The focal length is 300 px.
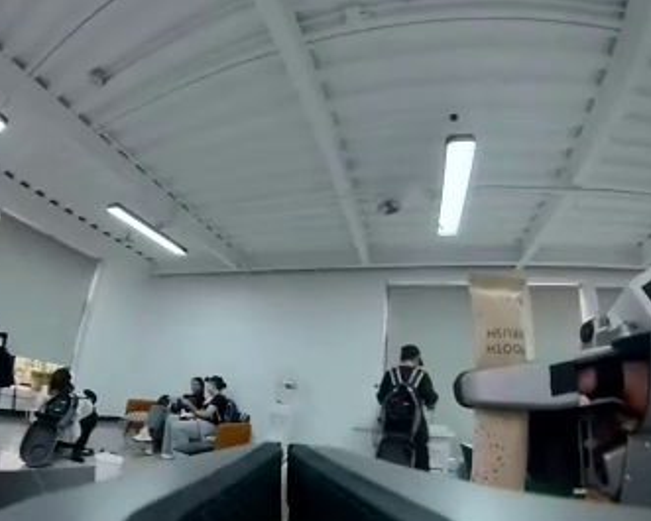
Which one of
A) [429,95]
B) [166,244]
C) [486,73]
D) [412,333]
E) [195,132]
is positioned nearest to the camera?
[486,73]

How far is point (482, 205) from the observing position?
2.848 meters

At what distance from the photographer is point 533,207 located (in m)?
2.754

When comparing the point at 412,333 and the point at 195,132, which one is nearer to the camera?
the point at 195,132

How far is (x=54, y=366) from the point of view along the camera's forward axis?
9.851 ft

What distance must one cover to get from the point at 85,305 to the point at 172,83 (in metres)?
3.750

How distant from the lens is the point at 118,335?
13.219 ft

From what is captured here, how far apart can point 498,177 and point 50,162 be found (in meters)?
4.433

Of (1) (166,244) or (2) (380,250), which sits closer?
(1) (166,244)

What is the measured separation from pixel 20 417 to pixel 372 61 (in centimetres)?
512.8

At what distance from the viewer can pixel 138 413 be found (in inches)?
121.54

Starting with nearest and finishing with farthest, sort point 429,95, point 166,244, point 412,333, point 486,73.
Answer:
point 486,73, point 429,95, point 166,244, point 412,333

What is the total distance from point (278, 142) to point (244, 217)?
1273mm

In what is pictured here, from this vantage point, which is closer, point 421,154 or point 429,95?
point 429,95

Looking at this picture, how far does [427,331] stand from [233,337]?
8.645ft

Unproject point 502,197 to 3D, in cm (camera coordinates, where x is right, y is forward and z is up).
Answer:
(168.6, 270.4, 62.7)

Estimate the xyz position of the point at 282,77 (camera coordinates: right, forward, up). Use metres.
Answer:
(-0.251, 1.817, 1.204)

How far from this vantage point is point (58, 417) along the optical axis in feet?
5.773

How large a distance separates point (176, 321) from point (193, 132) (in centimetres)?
313.4

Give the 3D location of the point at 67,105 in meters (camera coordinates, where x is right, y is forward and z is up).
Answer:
(-2.023, 1.798, 1.370)

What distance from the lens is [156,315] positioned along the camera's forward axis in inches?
171.84

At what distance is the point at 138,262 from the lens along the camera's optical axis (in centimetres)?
459.2

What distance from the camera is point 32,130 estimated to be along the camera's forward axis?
195.5 centimetres
